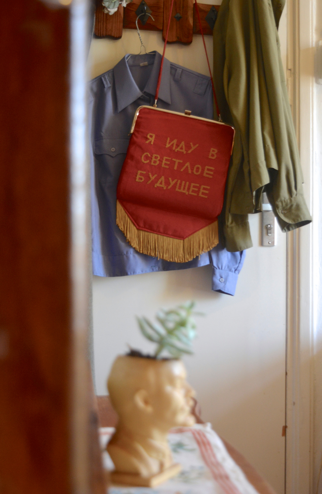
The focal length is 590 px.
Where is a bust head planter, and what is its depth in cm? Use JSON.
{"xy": [151, 400], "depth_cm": 94.5}
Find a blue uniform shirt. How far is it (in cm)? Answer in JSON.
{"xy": [113, 152], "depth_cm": 183.5}
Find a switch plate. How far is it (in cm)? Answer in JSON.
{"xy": [267, 223], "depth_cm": 197.2}
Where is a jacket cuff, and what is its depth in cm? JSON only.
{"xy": [292, 213], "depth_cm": 171.6}
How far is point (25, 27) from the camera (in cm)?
75.1
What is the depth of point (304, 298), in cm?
198.0
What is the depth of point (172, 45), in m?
1.917
